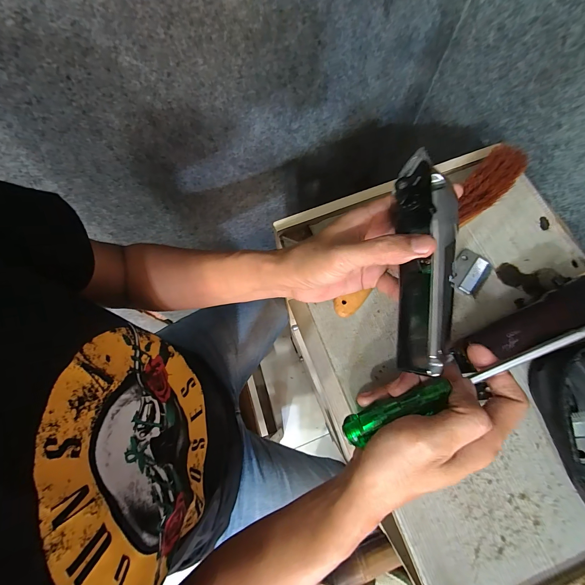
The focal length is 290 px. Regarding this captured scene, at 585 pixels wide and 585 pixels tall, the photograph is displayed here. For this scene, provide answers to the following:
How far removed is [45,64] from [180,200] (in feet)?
0.87

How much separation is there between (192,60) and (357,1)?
0.22 metres

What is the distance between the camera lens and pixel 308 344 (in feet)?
1.86

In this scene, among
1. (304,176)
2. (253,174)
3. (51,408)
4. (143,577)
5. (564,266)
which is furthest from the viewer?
(304,176)

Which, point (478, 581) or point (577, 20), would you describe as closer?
point (478, 581)

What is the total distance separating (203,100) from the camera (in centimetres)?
40.5

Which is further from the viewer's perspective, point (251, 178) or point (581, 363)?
point (251, 178)

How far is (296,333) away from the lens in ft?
2.79

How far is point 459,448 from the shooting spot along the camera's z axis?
187 mm

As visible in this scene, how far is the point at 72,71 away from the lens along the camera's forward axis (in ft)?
1.05

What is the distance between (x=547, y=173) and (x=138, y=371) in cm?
52.9

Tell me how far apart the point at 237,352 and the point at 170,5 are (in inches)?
20.79

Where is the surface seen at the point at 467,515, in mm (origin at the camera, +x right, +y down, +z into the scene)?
(152, 194, 251)

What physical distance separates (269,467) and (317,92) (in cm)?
67.4

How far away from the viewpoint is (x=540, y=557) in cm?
24.0

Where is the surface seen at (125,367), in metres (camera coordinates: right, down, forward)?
(-0.164, 0.074, 0.284)

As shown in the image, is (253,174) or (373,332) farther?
(253,174)

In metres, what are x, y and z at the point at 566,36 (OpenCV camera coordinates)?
(0.276, -0.258, 0.291)

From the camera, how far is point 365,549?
2.106ft

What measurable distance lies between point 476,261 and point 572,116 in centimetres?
18.3

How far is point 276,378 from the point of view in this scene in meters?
1.16

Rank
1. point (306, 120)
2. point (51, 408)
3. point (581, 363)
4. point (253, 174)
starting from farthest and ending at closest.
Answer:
point (253, 174) → point (306, 120) → point (581, 363) → point (51, 408)

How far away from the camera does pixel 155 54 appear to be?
1.105 ft
